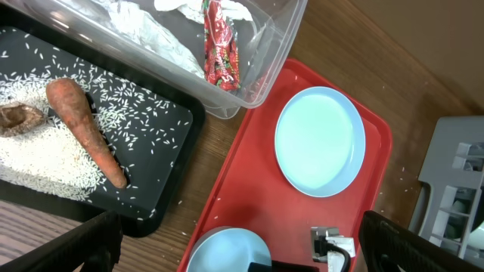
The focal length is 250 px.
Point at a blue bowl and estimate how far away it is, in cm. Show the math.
Position in the image: (231, 248)
Endpoints: (193, 249), (268, 249)
Apparent size = 268 − 193 = 75 px
Actual size ≈ 11.0 cm
Distance from the camera = focal length × actual size / apparent size = 250 × 11.0 / 75 = 36.7 cm
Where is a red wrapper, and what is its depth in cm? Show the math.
Position in the image: (222, 75)
Endpoints: (205, 46), (236, 44)
Apparent size = √((236 − 205)² + (46 − 44)²) = 31 px
Actual size ≈ 4.6 cm
Distance from the camera = focal length × actual size / apparent size = 250 × 4.6 / 31 = 37.1 cm
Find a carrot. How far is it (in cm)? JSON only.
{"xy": [66, 97], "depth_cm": 27.1}
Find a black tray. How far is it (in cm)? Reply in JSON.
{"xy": [160, 177], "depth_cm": 33.7}
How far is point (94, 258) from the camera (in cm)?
8.1
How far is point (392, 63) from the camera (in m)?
0.51
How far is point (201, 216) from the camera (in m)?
0.35
